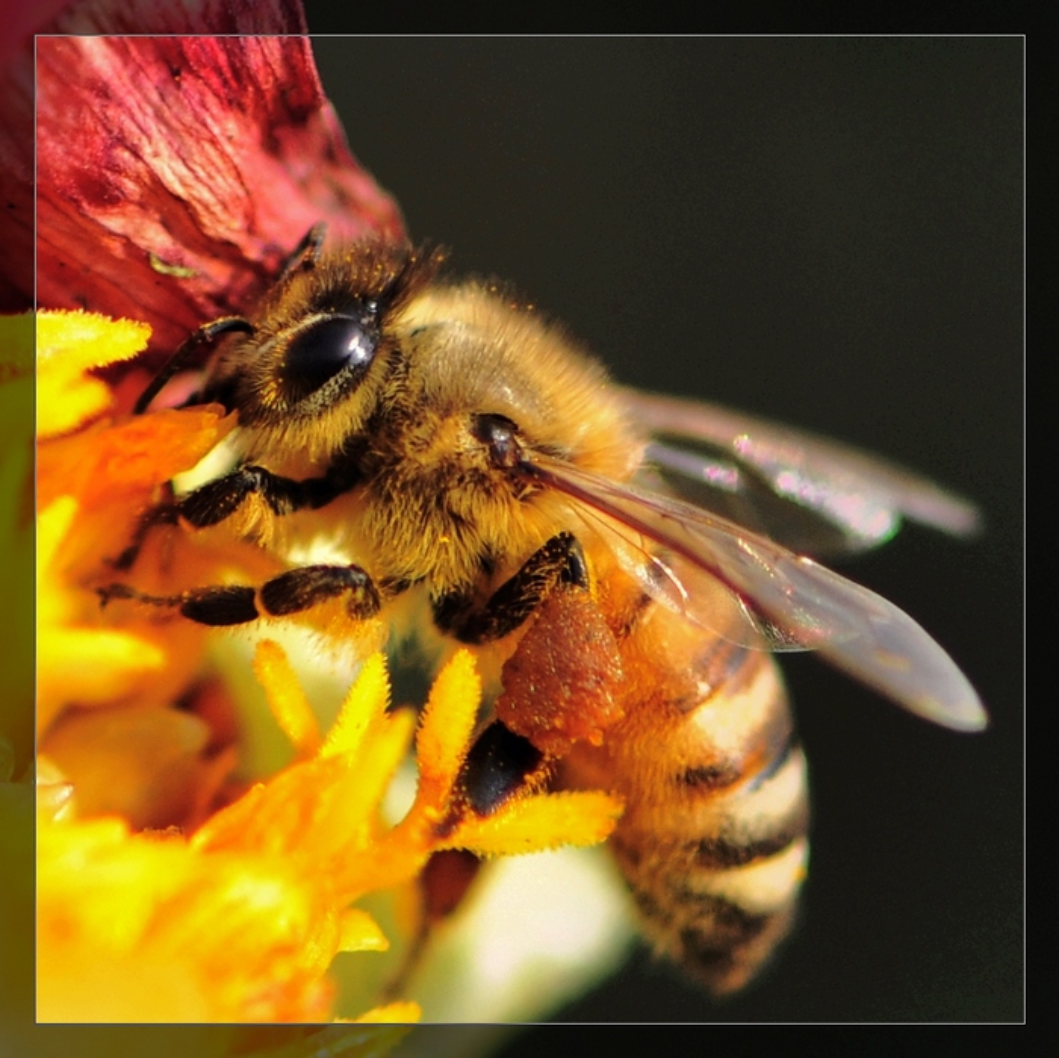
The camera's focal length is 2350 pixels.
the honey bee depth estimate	4.1 centimetres
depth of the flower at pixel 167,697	4.5 centimetres
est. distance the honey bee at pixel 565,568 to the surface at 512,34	1.1 centimetres
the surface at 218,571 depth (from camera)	4.3 centimetres
